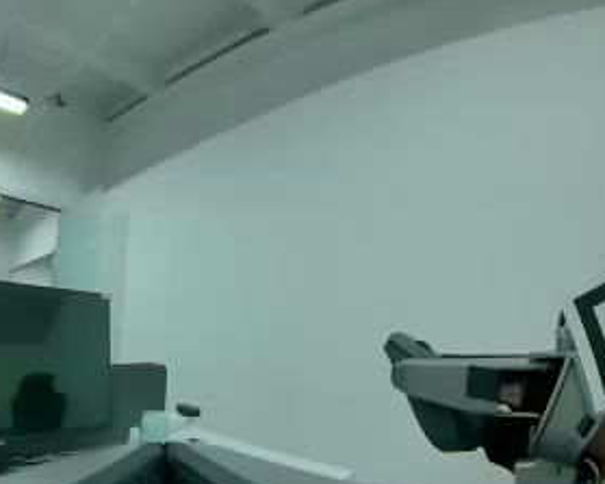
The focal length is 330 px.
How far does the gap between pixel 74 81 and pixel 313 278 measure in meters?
3.69

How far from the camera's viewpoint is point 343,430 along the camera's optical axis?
5.487 feet

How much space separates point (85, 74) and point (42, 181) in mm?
1411

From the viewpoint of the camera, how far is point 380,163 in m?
1.98

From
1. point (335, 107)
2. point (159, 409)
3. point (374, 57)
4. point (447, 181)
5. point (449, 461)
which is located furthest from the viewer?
point (374, 57)

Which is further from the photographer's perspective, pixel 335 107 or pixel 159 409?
pixel 335 107

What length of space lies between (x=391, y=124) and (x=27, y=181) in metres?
3.57

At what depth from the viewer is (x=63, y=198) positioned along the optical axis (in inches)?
125.26

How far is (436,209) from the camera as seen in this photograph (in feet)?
5.92

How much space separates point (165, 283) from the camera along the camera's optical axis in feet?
7.94

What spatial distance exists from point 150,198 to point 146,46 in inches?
69.73

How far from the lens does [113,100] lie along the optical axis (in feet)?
12.25

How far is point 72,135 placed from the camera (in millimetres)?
3422

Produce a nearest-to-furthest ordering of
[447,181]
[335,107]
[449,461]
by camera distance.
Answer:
[449,461] → [447,181] → [335,107]

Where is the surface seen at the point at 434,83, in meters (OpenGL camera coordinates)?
(0.809, 0.908, -1.963)

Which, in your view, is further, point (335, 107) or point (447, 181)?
point (335, 107)

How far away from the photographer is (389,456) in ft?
5.09

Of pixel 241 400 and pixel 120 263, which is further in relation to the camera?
pixel 120 263

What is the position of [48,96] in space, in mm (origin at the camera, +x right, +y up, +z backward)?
(-2056, 1392, -2190)

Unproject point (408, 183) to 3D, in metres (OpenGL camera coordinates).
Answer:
(0.579, 0.315, -1.892)

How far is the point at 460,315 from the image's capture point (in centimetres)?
163.5

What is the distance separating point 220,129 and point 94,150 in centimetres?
201.9

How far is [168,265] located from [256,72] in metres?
2.01
